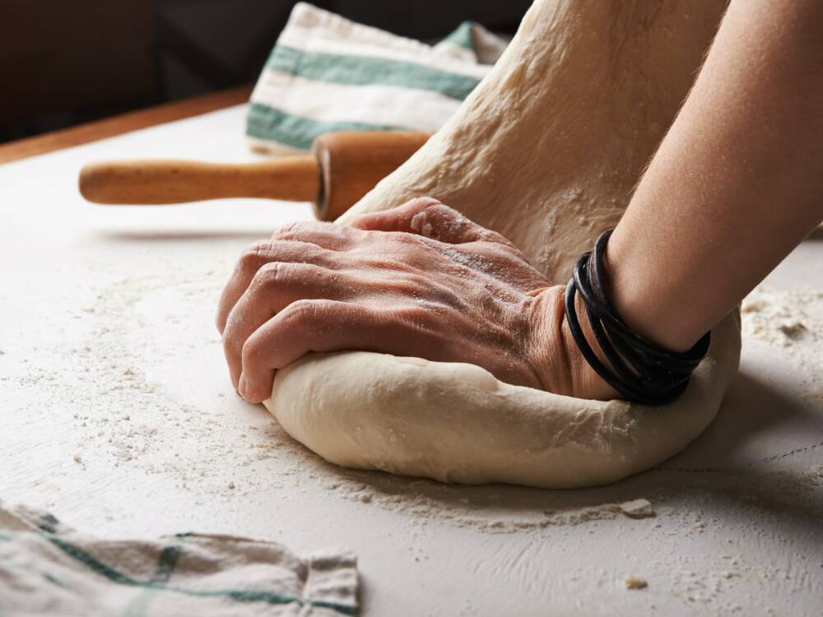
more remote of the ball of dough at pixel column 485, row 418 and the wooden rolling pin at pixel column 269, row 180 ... The wooden rolling pin
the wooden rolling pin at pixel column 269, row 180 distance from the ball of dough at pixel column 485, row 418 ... 33cm
